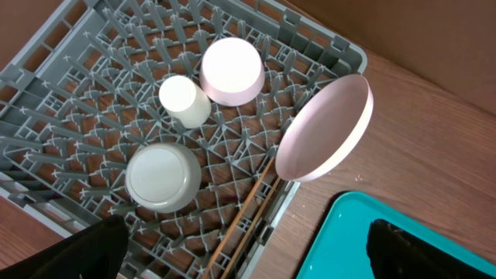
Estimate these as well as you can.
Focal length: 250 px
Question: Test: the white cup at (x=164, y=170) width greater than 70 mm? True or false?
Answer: true

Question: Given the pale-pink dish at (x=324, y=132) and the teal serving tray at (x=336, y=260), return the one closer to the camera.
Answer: The pale-pink dish, it seems.

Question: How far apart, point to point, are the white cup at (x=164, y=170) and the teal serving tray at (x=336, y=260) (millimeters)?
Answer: They're about 340 mm apart.

